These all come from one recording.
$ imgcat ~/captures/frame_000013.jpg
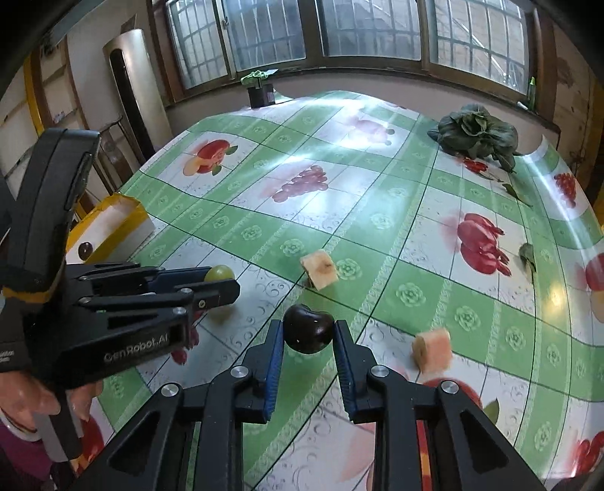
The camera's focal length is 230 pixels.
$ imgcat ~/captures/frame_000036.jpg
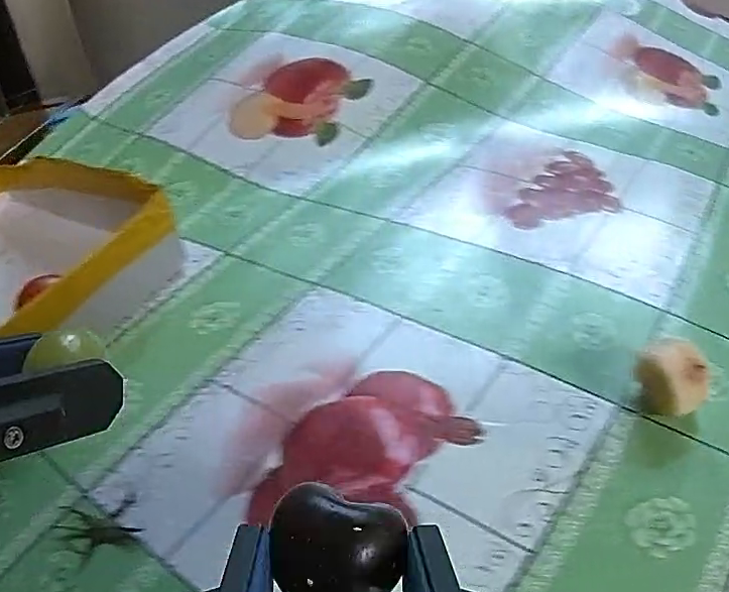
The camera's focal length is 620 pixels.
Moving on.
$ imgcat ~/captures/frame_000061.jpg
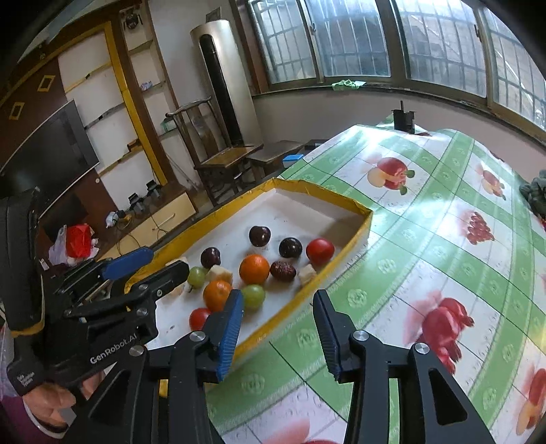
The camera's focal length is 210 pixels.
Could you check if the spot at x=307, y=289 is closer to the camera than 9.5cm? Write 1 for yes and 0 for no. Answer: 0
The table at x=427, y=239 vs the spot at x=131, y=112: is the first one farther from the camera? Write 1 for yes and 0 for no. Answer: 0
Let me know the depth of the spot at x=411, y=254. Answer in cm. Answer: About 22.6cm.
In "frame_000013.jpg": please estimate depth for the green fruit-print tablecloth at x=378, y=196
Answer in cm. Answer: About 23.9cm.
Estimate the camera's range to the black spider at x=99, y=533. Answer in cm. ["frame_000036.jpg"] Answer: About 19.2cm.
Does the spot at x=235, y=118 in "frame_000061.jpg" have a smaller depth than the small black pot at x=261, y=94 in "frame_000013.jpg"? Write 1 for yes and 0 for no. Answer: 0
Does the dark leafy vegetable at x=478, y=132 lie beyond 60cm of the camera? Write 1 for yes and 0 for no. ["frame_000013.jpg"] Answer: 0
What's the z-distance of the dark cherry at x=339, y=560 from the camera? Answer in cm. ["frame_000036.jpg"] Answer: About 10.4cm.
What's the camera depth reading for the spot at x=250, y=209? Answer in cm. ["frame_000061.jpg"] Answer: About 34.4cm.
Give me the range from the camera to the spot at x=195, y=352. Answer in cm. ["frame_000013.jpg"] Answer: About 15.1cm.
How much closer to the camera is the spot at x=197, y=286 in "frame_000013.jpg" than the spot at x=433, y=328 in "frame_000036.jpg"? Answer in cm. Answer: 11.6cm.
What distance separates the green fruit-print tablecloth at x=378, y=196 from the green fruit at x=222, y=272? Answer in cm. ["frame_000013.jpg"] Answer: About 17.9cm.
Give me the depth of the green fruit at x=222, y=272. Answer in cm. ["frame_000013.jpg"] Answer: About 16.9cm.
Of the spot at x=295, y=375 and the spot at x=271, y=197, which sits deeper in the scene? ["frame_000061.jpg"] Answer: The spot at x=271, y=197.
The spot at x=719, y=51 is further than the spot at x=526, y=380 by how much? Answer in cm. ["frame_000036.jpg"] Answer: About 23.1cm.
